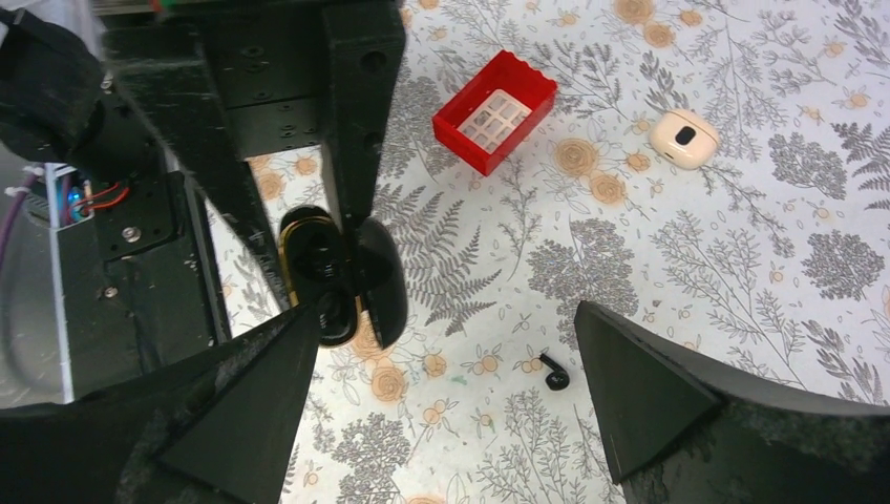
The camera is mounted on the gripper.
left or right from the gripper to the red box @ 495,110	right
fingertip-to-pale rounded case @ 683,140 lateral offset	right: 20 cm
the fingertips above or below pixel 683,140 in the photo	below
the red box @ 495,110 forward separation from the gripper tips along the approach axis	30 cm
